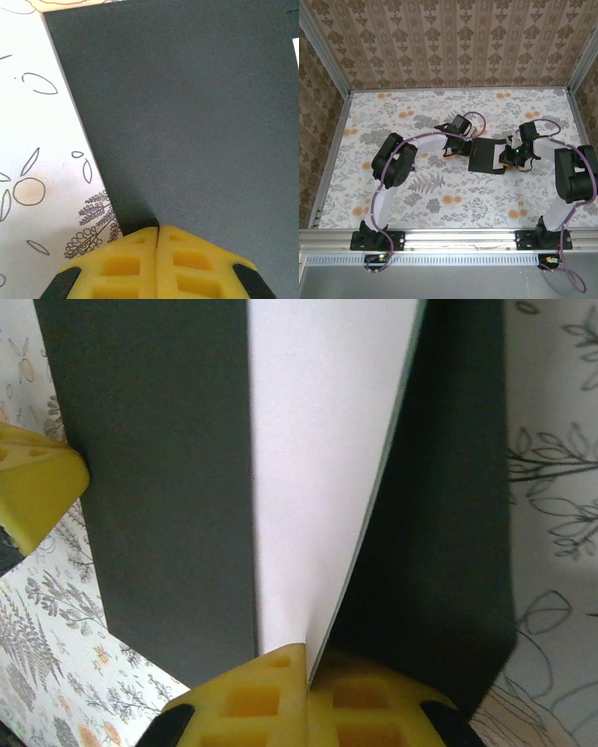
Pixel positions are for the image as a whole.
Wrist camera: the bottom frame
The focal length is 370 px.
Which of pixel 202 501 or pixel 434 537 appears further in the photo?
pixel 202 501

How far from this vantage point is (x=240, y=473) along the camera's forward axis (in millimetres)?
100

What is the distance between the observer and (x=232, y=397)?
0.094 metres

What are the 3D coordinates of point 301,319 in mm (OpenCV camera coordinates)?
(0, -43, 77)

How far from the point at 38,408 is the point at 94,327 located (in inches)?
2.57

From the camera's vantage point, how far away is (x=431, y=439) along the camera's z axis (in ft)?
0.228

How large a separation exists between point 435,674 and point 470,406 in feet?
0.197

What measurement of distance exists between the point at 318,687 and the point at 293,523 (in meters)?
0.041

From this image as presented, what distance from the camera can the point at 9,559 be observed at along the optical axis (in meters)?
0.129

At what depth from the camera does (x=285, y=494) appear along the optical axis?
93 mm

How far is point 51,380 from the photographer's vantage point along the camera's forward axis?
0.144 meters

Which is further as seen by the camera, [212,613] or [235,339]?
[212,613]

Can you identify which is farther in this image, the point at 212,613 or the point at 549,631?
the point at 212,613

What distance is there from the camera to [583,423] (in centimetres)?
5.7

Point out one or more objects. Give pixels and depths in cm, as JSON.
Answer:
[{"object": "white letter", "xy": [317, 467], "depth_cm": 8.5}]

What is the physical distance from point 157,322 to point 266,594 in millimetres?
83

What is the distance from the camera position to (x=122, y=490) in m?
0.137

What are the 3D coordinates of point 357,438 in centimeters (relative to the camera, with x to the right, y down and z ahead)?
(1.2, -1.8, 7.8)
